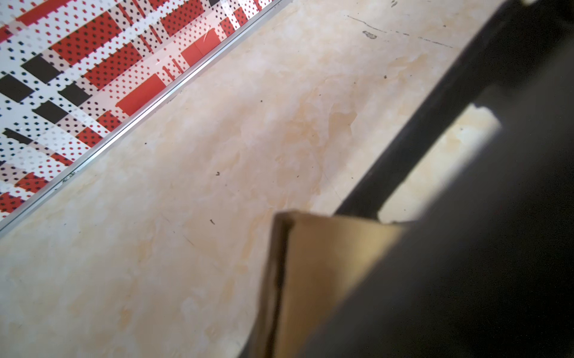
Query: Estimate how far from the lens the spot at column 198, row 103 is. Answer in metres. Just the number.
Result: 0.259
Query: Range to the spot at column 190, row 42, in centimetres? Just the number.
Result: 31.4
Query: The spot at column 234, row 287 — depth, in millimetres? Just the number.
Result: 169
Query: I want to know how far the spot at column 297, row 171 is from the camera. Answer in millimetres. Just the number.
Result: 205
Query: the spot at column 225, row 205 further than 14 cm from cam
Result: Yes
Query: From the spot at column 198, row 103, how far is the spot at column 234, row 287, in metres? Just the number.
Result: 0.209
